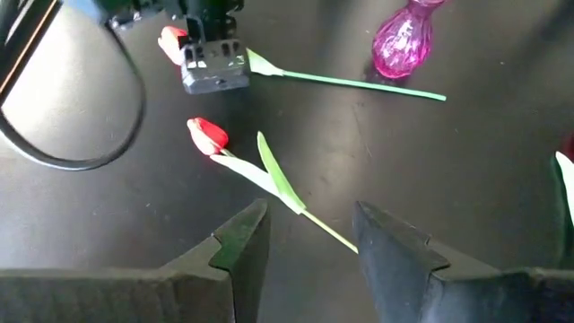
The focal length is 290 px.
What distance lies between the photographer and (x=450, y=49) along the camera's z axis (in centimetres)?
34.6

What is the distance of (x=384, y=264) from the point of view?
8.0 cm

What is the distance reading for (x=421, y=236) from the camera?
0.250 feet

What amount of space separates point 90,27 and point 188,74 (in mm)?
249

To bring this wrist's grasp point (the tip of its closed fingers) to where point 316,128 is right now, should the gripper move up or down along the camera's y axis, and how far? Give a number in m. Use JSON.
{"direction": "up", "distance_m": 0.059}

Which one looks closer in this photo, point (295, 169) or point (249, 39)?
point (295, 169)

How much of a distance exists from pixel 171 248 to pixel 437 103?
1.085ft

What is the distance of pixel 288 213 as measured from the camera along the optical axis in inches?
11.96

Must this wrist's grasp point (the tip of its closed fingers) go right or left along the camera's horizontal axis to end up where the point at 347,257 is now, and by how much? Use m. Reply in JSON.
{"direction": "right", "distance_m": 0.049}

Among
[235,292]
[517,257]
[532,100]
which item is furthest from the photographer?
[532,100]

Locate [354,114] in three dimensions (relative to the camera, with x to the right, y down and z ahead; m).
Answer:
(0.075, -0.056, 0.329)

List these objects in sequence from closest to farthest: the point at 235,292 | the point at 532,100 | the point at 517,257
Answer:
the point at 235,292
the point at 517,257
the point at 532,100

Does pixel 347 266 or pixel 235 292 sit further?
pixel 347 266

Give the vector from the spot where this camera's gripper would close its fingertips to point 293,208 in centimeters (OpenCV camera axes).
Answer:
(-0.5, 2.7, 19.4)

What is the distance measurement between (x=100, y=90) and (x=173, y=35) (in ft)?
0.38

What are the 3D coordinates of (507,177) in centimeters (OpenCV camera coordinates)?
(23.0, 1.4, 30.3)

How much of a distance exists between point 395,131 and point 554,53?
216 mm

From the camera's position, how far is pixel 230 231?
76mm

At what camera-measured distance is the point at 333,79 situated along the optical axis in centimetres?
34.1

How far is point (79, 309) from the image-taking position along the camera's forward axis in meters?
0.04

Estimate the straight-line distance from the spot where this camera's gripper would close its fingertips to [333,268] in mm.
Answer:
200

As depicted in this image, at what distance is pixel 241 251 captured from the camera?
6.5 centimetres

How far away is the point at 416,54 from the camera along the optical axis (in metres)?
0.30

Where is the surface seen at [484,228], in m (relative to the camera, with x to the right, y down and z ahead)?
(0.198, 0.065, 0.291)

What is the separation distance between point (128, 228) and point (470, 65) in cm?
42.8

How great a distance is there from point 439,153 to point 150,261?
1.066 ft

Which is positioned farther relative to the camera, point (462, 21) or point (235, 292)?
point (462, 21)
